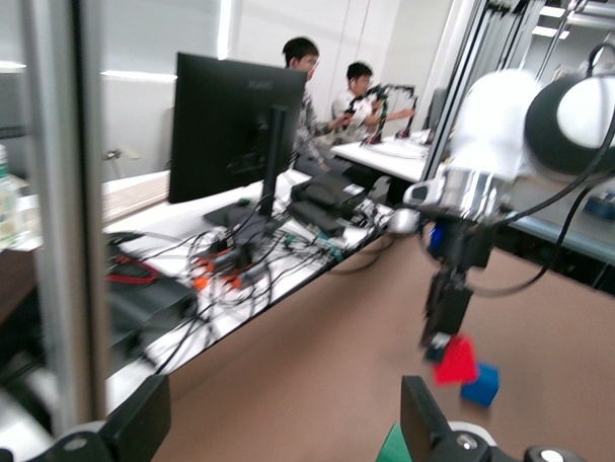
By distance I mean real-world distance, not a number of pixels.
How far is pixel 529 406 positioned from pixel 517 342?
0.644 ft

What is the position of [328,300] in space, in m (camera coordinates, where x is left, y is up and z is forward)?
(-0.047, -0.152, 0.857)

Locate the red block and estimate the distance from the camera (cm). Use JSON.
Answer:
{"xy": [455, 361], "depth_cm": 47.1}

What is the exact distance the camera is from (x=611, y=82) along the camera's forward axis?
38.8 centimetres

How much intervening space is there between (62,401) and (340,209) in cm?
95.1

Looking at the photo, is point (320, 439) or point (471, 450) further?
point (320, 439)

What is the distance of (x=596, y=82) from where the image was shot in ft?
1.298

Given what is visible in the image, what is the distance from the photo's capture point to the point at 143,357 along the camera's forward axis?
23.85 inches

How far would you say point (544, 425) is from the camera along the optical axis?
656 millimetres

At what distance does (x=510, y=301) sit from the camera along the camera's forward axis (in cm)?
102.5

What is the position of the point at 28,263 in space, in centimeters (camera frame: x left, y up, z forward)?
(38.7, -4.6, 54.4)

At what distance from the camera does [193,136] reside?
83.9cm

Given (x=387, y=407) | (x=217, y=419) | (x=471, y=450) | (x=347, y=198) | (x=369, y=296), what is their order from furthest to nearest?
(x=347, y=198), (x=369, y=296), (x=387, y=407), (x=217, y=419), (x=471, y=450)

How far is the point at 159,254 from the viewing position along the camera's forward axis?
0.871 meters

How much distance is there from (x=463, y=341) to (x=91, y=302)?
406 mm

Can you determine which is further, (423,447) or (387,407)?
(387,407)

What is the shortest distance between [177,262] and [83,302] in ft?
1.718

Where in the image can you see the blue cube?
(482, 385)

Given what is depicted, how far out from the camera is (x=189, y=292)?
2.287 feet
